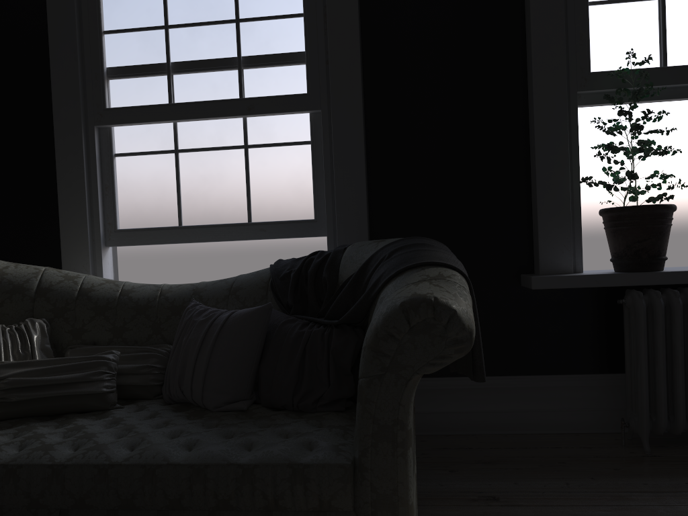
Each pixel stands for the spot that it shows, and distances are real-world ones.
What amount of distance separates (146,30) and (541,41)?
2.26 metres

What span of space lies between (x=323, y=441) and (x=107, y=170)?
7.84 feet

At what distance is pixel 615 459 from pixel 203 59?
311 cm

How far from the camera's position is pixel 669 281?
305 cm

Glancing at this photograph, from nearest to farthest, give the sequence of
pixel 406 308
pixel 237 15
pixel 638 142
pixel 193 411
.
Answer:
pixel 406 308 < pixel 193 411 < pixel 638 142 < pixel 237 15

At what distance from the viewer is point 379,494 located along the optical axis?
1849 mm

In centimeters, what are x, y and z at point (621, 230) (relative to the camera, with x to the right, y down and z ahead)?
(144, -20, 310)

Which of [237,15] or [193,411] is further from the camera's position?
[237,15]

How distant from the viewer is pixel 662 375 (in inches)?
117

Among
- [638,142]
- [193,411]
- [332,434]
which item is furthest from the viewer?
[638,142]

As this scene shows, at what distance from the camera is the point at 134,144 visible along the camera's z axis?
3604 mm

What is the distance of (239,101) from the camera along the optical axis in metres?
3.44

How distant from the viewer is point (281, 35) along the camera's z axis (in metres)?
3.43

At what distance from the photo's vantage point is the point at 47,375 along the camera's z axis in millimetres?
2526

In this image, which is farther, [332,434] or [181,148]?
[181,148]

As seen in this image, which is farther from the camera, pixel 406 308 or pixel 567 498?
pixel 567 498

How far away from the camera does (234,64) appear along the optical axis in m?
3.47

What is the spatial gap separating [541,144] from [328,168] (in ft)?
3.88

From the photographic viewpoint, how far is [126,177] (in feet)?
11.9

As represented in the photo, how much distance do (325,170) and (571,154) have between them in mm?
1363

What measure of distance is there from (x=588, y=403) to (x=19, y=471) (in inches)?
112

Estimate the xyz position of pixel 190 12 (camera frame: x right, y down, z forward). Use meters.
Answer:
(-0.90, -1.51, 3.48)

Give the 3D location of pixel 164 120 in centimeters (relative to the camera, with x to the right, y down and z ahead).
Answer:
(-105, -88, 350)
